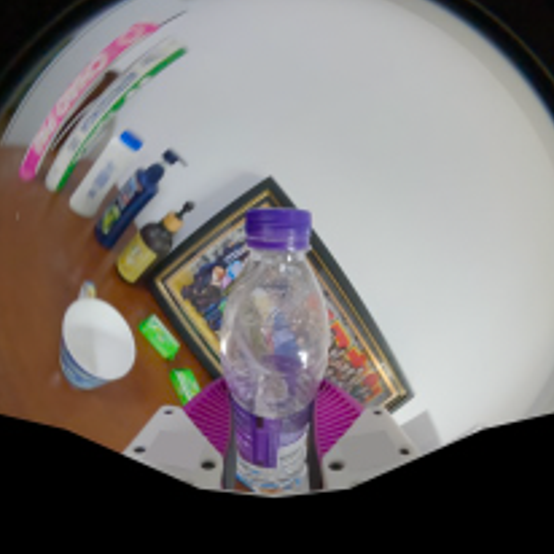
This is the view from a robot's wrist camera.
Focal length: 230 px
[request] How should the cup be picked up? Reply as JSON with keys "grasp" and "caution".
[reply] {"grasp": "by the handle or around the sides", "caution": "keep it upright in case it holds liquid"}
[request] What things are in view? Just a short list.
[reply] Clear bottle, cup, framed picture, two green packets, pump bottles, other containers
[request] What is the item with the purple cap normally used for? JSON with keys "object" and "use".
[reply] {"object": "clear plastic bottle", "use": "holding drinks"}
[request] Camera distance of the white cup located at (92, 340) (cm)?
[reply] 19.4 centimetres
